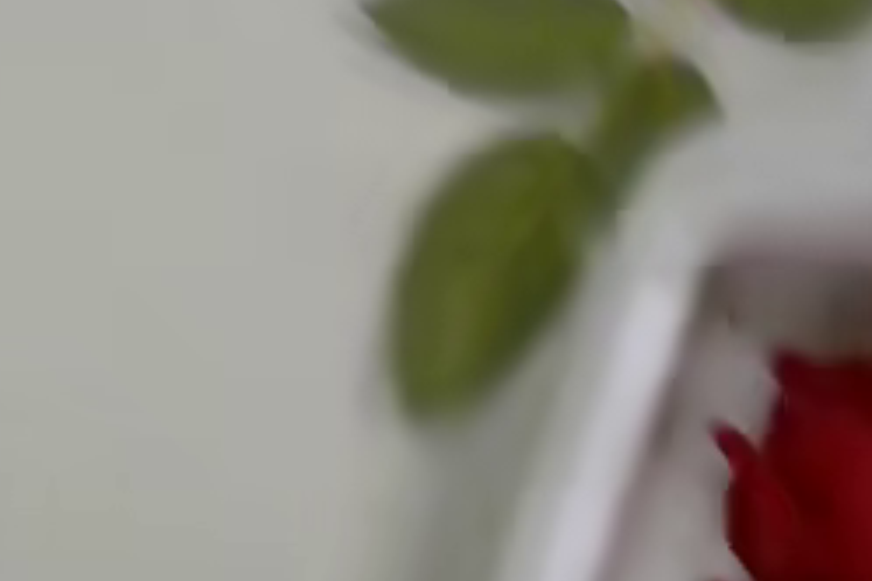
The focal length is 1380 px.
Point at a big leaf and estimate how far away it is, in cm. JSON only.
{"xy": [513, 26], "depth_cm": 31.1}
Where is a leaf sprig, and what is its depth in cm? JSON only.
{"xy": [593, 89], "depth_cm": 31.4}
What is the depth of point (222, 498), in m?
0.32
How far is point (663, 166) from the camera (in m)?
0.29
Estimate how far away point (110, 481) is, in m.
0.32
